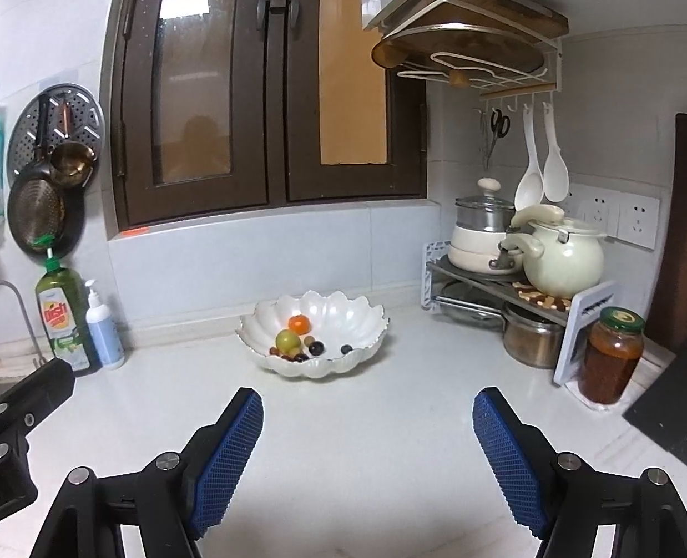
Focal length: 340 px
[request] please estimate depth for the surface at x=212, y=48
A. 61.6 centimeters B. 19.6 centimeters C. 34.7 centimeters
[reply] A
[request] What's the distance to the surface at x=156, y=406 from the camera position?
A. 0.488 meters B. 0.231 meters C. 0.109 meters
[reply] A
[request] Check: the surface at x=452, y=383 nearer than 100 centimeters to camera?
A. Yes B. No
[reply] A
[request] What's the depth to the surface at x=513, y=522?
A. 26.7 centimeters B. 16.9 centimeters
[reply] A
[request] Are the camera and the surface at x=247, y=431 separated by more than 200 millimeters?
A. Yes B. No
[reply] B
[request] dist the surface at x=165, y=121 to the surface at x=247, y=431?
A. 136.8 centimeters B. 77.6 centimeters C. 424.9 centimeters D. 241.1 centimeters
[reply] B
